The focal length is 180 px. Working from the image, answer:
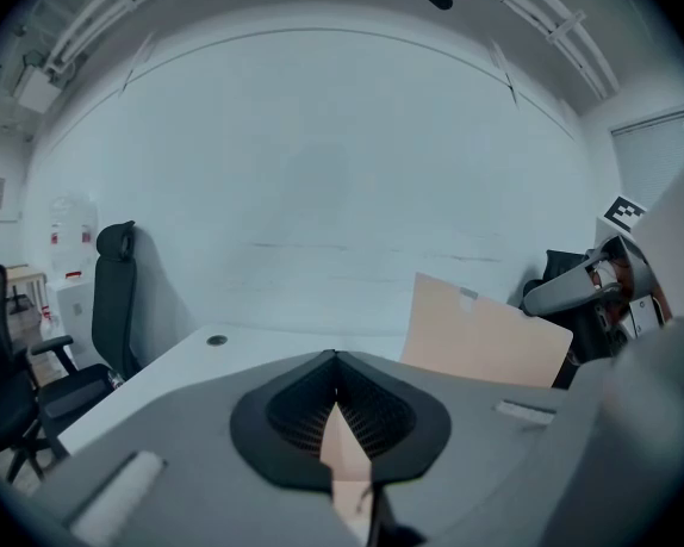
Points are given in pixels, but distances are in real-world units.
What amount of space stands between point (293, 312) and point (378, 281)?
32.2cm

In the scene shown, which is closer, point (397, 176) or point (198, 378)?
point (198, 378)

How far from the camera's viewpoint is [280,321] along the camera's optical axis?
628mm

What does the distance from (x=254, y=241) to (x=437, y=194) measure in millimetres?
696

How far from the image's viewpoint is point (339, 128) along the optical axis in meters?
0.538

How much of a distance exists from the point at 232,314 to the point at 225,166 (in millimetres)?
558

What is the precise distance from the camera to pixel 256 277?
0.599 meters

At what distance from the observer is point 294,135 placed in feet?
1.741

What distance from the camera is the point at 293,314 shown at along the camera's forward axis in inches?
24.71

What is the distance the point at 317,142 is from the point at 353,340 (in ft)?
2.350

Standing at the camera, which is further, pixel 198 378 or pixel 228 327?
pixel 228 327

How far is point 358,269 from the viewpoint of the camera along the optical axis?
621 mm

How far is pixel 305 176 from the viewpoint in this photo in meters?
0.560

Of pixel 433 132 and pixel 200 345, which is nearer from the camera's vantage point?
pixel 200 345

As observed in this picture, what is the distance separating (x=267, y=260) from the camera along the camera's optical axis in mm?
593

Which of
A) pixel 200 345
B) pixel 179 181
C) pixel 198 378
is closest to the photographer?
pixel 198 378

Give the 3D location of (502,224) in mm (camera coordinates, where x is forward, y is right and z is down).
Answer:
(639, 723, -211)

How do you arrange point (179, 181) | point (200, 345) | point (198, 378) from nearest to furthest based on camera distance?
point (198, 378), point (200, 345), point (179, 181)

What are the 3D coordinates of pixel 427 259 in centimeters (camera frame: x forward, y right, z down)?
(63.4, 31.8, -5.1)

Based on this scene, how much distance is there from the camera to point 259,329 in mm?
617

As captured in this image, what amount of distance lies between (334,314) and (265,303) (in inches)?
9.96

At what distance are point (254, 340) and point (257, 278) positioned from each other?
214 millimetres

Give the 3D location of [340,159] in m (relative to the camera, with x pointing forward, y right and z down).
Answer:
(0.558, -0.004, -0.399)
